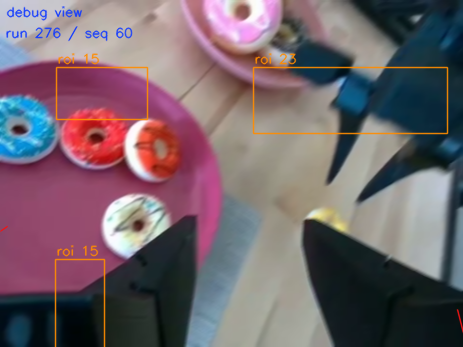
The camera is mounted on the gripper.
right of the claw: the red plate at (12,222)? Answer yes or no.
No
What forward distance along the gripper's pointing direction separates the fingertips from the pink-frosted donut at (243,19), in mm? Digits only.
260
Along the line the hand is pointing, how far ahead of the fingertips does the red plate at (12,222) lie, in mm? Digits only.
86
